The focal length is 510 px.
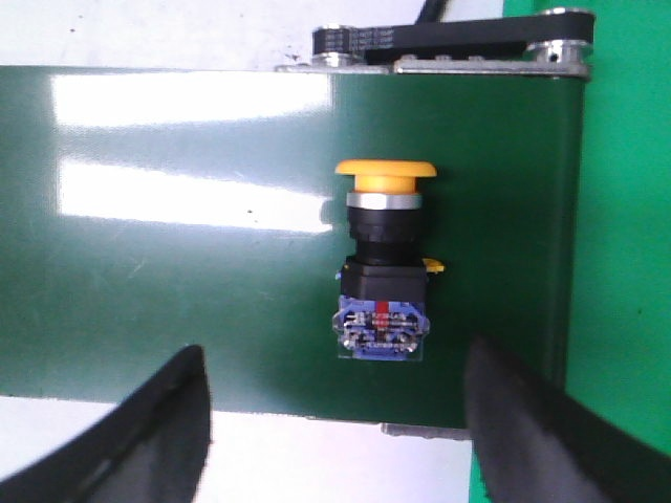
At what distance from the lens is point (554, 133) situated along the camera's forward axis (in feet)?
0.705

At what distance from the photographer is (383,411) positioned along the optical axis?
22.6cm

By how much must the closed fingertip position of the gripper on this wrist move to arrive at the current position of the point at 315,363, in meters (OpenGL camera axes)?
(-0.011, -0.022, -0.110)

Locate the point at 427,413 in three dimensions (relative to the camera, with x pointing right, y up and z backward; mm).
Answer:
(41, -75, -225)

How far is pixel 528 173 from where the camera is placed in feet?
0.709

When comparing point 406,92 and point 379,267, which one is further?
point 406,92

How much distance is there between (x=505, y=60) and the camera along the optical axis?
23.0cm

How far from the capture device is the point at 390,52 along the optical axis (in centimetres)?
23.4

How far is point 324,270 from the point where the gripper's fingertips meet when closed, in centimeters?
10.9

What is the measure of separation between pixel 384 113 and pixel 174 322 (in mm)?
129

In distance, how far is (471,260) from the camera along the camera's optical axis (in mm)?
220

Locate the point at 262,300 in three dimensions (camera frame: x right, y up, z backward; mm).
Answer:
(-31, -27, -226)

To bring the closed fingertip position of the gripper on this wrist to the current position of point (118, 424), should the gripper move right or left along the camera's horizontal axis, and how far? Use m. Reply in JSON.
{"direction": "left", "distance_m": 0.036}

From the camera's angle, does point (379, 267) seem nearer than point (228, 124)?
Yes

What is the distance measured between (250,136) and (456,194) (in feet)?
0.300

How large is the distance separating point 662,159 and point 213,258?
240mm

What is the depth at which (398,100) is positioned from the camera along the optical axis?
0.217 meters

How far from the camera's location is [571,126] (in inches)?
8.45

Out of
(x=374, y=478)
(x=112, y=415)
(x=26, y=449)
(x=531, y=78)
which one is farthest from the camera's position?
(x=26, y=449)

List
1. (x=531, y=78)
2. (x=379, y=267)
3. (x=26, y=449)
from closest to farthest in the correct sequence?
(x=379, y=267)
(x=531, y=78)
(x=26, y=449)

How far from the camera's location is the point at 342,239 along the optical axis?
223 mm

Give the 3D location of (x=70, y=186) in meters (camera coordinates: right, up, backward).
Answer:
(-0.115, 0.023, -0.228)

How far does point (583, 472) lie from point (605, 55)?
273 millimetres

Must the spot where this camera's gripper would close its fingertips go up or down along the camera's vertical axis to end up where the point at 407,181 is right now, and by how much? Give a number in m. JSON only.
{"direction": "up", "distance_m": 0.054}

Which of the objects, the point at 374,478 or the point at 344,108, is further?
the point at 374,478

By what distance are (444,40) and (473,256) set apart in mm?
95

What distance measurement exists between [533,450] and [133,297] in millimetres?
190
